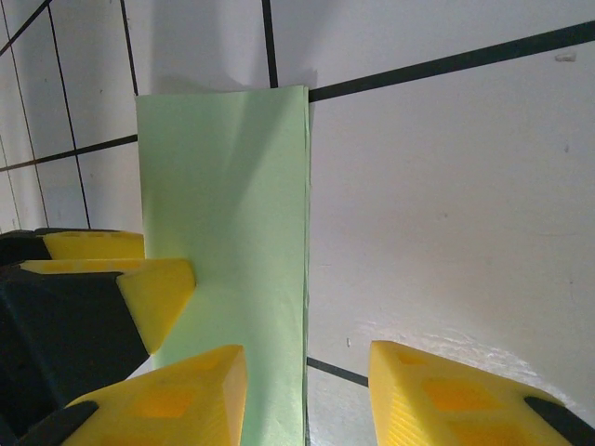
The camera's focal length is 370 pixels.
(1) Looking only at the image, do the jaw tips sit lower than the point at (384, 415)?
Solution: No.
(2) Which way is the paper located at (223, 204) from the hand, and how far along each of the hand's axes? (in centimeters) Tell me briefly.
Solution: Roughly 3.5 centimetres left, 0.8 centimetres up and 8.2 centimetres forward.
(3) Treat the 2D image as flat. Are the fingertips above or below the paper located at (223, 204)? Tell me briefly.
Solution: The fingertips appear below the paper located at (223, 204) in the 2D image.
